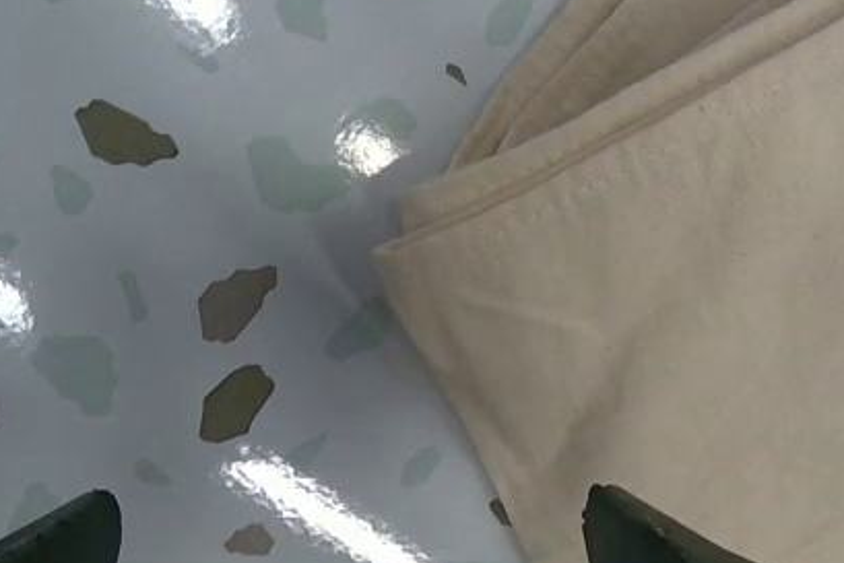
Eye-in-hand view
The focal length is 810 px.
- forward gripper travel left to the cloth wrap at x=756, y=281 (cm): 5
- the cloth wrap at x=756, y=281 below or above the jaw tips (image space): above
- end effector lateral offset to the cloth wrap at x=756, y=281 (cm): 8 right
